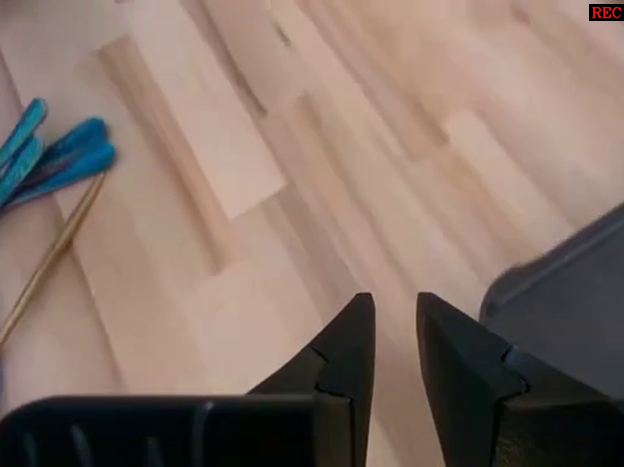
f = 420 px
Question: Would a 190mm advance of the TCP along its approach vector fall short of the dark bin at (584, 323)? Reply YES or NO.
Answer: NO

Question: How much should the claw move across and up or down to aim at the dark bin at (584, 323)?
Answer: Getting the TCP in line with the dark bin at (584, 323) takes 102mm right and 60mm down.

